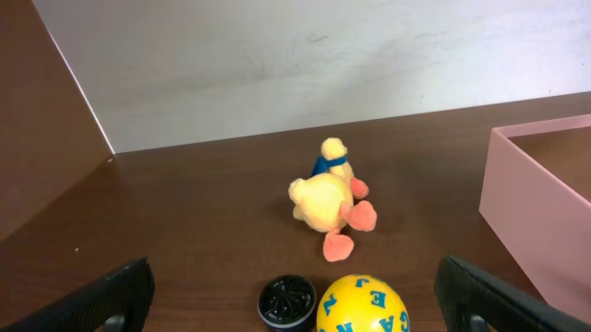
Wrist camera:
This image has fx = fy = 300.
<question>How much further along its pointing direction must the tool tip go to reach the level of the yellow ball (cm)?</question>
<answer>7.3 cm.</answer>
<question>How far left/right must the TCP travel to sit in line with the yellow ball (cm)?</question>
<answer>Right 4.6 cm.</answer>
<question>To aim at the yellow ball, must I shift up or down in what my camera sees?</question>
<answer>Down.</answer>
